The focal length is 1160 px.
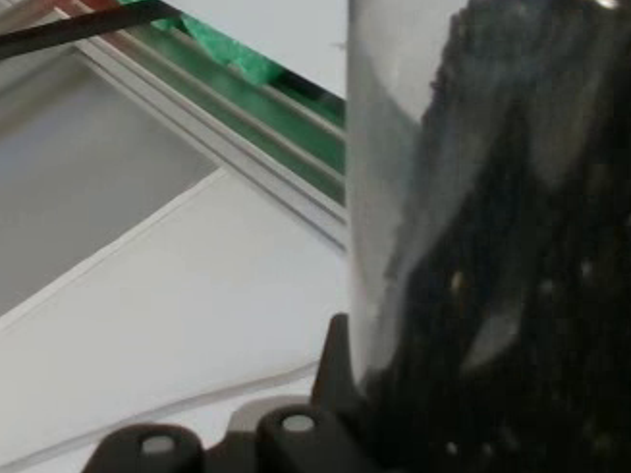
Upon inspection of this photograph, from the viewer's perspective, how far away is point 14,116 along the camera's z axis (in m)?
1.054

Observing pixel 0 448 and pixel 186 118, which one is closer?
pixel 0 448

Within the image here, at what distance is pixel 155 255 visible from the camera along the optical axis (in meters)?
0.862

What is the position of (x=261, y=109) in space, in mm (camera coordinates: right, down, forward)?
(-40, -93, 847)

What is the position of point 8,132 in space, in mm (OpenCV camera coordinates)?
(-274, -93, 1039)

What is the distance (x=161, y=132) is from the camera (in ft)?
3.200

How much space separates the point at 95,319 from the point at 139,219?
3.96 inches

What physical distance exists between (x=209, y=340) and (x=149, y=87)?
26.4cm

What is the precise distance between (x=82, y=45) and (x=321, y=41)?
550mm

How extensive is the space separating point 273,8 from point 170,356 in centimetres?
28.6

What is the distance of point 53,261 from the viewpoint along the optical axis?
89.4cm

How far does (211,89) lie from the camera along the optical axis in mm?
890

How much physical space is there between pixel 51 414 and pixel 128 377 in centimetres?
5.5

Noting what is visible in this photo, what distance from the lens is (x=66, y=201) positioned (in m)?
0.944

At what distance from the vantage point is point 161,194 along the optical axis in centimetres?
91.4

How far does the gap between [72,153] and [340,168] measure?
32.2 centimetres

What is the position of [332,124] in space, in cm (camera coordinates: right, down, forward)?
(1.2, -7.7, 80.0)

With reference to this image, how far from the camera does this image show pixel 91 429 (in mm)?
760

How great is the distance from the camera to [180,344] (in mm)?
788

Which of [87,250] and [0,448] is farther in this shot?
[87,250]
